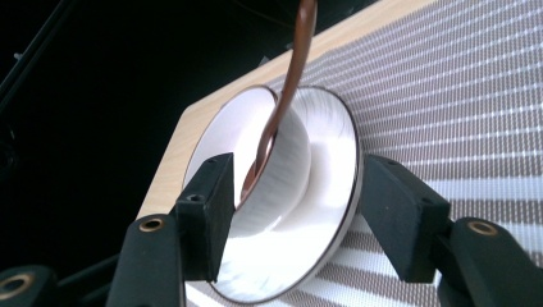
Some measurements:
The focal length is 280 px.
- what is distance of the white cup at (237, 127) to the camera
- Around 0.245m.
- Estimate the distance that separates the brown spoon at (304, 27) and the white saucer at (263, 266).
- Around 0.182m.
